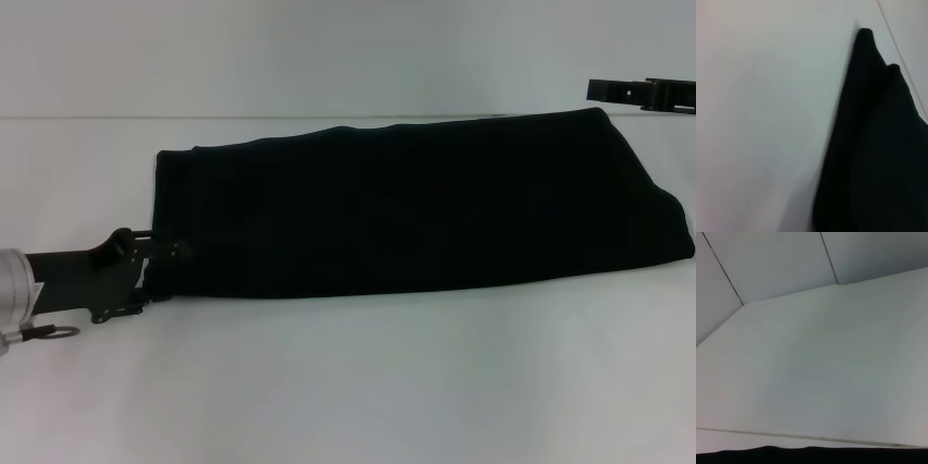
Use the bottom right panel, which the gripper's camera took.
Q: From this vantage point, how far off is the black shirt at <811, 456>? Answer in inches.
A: About 16.4 in.
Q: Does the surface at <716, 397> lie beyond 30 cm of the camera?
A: yes
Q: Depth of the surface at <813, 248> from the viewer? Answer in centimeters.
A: Approximately 92.9 cm.
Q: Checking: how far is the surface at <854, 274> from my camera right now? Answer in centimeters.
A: 93.3 cm or so.
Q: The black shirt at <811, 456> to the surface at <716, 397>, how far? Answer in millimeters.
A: That's roughly 328 mm.
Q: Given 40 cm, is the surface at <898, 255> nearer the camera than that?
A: no
